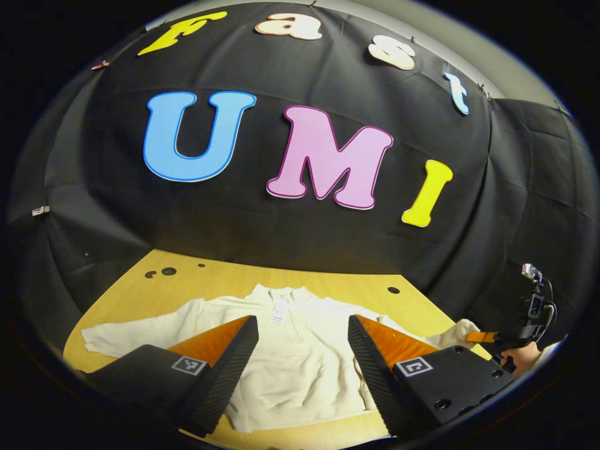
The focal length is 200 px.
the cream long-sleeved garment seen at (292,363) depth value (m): 0.306
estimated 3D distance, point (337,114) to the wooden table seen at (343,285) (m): 0.640
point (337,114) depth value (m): 0.499
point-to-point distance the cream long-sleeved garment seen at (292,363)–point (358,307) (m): 0.299
